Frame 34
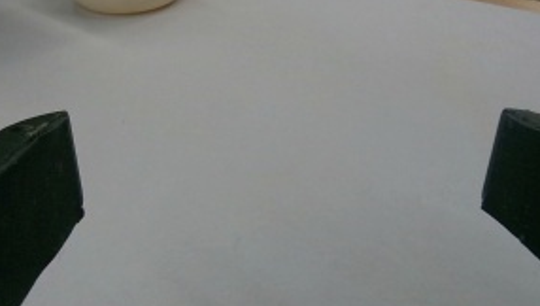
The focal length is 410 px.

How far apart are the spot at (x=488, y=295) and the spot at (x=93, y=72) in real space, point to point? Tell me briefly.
Looks like 24.6 cm.
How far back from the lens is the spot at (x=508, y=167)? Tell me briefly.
Depth: 8.8 cm.
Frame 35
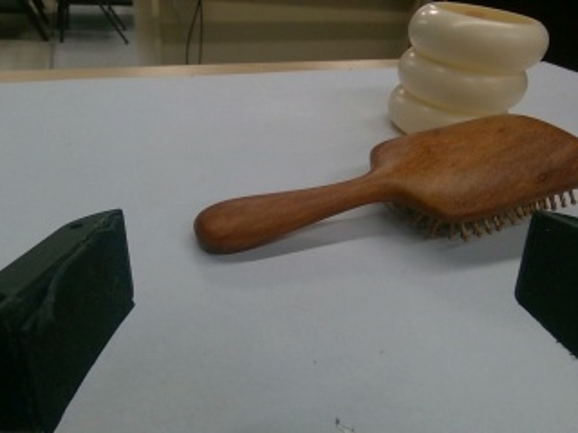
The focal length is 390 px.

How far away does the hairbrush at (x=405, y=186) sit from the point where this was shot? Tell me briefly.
Roughly 21.1 cm from the viewpoint.
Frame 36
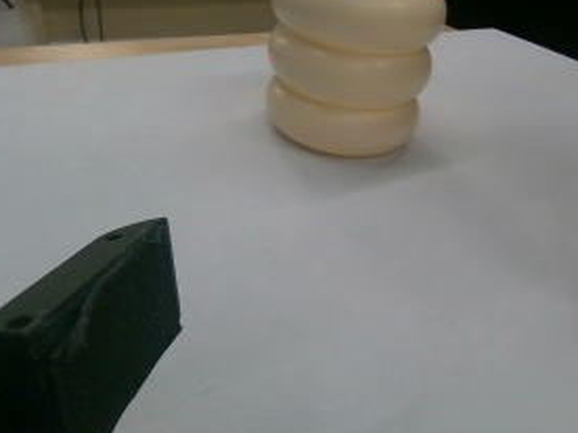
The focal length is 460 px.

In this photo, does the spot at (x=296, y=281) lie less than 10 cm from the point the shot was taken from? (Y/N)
N
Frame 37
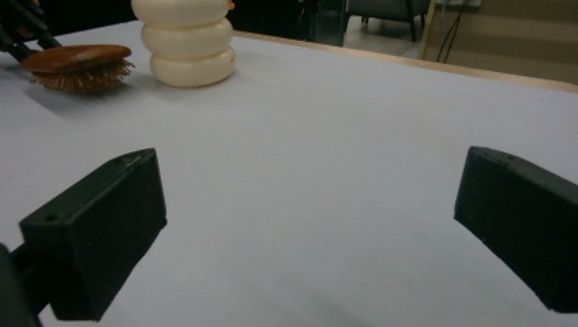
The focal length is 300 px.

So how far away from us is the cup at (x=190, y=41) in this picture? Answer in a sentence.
It's roughly 31.4 cm from the lens.
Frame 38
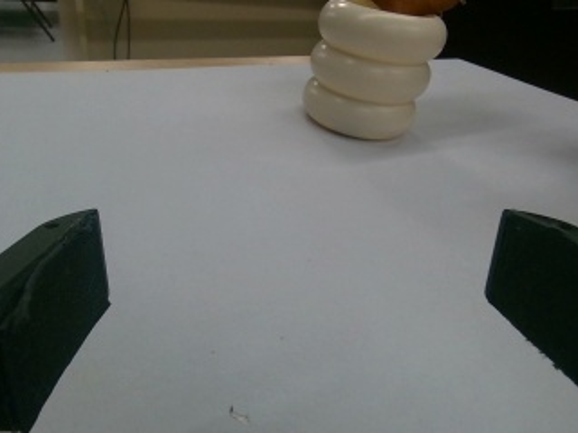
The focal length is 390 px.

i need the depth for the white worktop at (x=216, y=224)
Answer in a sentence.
The white worktop at (x=216, y=224) sits about 21.9 cm away.
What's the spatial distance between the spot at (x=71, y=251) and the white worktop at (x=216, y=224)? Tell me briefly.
About 14.4 cm.
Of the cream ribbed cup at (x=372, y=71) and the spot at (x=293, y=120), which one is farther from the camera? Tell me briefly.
the spot at (x=293, y=120)
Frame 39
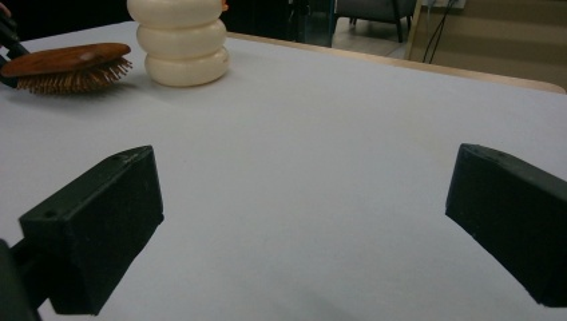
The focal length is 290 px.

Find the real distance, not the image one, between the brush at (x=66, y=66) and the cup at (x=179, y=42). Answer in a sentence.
It comes to 11.4 cm.
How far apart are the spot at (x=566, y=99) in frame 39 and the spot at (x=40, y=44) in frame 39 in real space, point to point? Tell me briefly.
76.1 cm
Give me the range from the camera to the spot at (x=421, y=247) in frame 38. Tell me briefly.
Maybe 23.7 cm.
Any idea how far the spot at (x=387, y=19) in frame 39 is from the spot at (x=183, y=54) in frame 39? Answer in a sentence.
My estimate is 302.5 cm.
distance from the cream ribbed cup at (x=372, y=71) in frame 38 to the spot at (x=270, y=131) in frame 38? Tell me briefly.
Looks like 9.3 cm.
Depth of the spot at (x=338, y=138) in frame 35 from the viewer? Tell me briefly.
Looks like 32.8 cm.
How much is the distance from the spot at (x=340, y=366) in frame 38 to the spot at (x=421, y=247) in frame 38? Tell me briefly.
Roughly 10.4 cm in a straight line.
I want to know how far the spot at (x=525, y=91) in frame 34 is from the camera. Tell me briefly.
About 25.6 cm.
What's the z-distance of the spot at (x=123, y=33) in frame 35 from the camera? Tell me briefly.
Maybe 288.8 cm.
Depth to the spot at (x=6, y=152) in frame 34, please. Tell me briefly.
Depth: 6.8 cm.
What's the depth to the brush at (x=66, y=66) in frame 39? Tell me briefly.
Around 29.0 cm.
